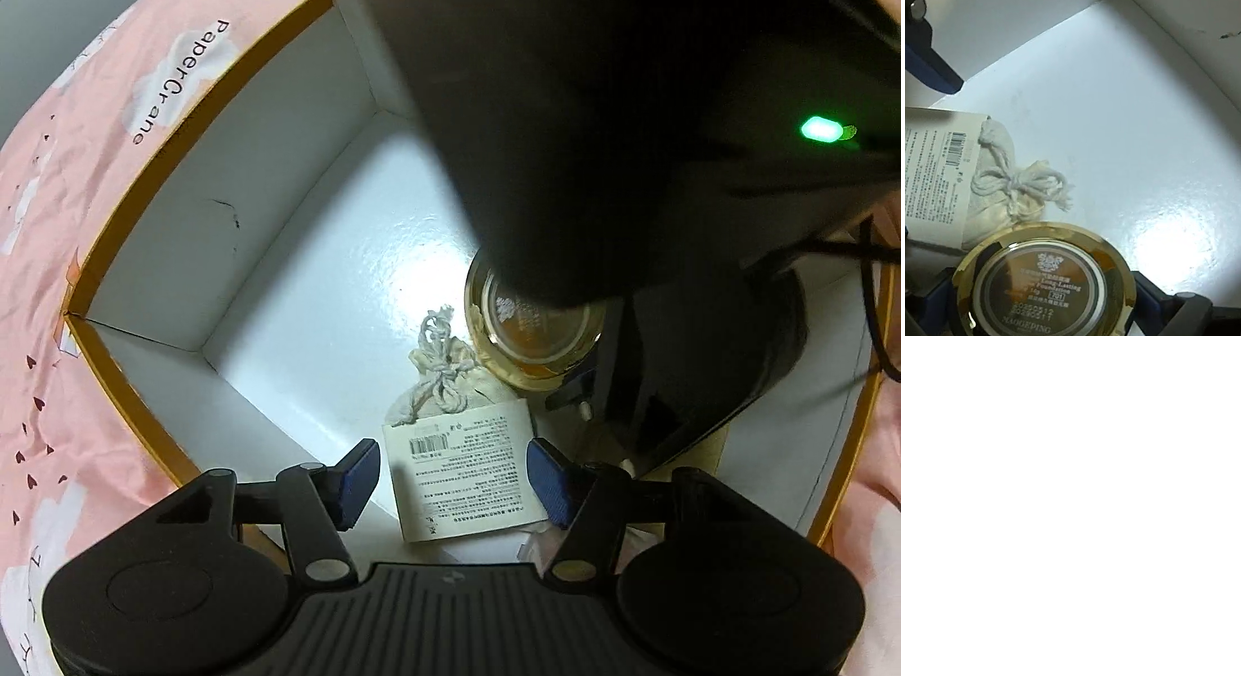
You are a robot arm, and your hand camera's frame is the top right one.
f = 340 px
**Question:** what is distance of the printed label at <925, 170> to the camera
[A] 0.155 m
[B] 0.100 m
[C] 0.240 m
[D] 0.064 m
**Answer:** A

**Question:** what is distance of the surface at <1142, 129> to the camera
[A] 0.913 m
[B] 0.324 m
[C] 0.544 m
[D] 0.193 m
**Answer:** D

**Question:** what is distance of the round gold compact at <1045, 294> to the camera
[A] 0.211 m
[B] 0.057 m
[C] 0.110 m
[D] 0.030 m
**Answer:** C

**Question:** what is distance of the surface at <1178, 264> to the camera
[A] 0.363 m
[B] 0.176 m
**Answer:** B

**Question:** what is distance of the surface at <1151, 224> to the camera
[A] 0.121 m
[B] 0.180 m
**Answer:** B

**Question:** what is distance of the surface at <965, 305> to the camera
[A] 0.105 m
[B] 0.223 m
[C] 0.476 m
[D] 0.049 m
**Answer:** A

